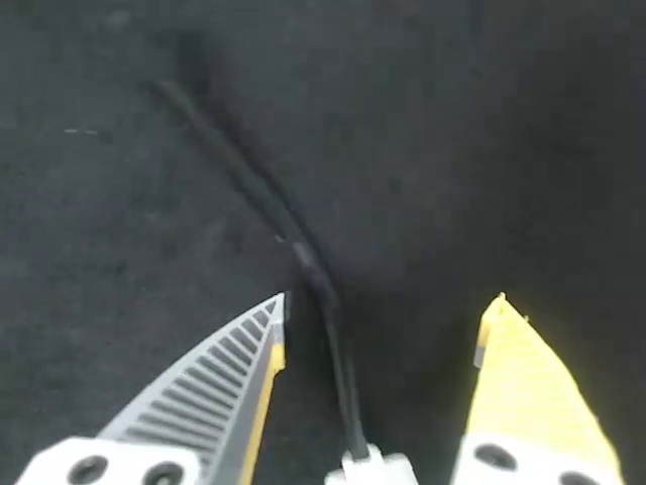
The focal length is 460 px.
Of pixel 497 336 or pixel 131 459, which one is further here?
pixel 497 336

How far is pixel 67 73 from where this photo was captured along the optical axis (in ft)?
0.376

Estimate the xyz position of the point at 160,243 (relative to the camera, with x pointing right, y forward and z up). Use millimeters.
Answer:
(-41, 124, -1)

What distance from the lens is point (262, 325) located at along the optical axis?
0.115m

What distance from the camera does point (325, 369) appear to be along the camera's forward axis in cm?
13.6

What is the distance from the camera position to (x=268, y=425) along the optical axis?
5.43 inches

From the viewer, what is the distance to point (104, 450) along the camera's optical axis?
7.3 cm

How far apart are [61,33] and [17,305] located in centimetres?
7.1

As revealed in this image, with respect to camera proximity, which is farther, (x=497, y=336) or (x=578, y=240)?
(x=578, y=240)

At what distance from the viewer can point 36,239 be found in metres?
0.121

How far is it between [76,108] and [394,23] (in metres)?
0.084

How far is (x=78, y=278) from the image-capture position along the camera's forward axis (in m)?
0.124

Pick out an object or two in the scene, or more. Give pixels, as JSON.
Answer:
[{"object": "black cord", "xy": [252, 192]}]

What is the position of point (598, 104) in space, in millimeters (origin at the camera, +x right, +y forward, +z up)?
(79, 128, 37)

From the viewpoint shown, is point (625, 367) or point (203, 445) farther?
point (625, 367)

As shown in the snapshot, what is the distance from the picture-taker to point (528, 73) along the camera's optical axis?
0.125 meters

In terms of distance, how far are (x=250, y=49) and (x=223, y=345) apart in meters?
0.074

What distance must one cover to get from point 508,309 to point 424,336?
2.7 centimetres
